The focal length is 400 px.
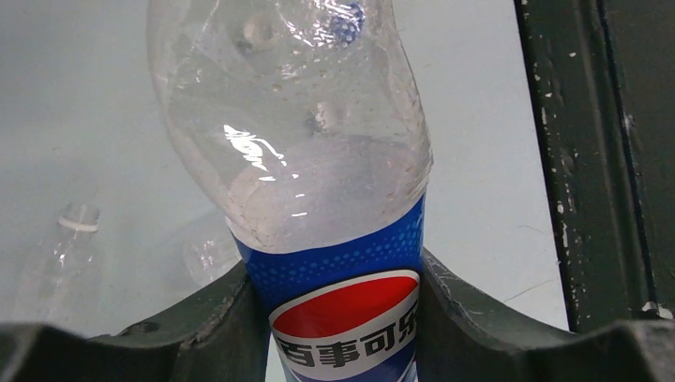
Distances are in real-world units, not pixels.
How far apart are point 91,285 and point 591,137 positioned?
19.17 inches

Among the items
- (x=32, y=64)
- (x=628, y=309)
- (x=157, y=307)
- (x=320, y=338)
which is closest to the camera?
(x=320, y=338)

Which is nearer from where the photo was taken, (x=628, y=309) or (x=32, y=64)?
(x=628, y=309)

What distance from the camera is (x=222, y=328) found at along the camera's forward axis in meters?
0.07

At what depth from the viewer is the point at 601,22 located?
1.075ft

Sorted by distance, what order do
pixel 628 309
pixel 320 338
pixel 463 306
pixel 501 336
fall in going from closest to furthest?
pixel 501 336 < pixel 463 306 < pixel 320 338 < pixel 628 309

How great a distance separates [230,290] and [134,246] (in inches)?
13.98

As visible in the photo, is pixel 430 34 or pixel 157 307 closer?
pixel 430 34

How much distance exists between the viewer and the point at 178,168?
1.310 ft

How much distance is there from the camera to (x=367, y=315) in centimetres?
10.2

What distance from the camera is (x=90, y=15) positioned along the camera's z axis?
0.43 metres

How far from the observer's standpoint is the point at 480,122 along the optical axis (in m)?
0.34

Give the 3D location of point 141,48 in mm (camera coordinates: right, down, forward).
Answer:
(-198, -144, 416)

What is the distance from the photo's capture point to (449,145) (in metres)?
0.35

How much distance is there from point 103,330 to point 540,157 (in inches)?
17.51

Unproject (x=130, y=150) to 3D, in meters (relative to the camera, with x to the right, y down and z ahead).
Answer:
(-0.207, -0.041, 0.411)

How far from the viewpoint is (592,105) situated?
0.33 meters

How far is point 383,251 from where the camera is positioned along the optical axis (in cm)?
9.6

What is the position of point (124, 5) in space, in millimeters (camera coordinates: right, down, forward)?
(-218, -190, 423)

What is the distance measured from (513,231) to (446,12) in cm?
20.1

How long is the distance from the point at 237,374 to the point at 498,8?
36.8cm

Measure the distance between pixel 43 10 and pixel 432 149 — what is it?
43.6 centimetres
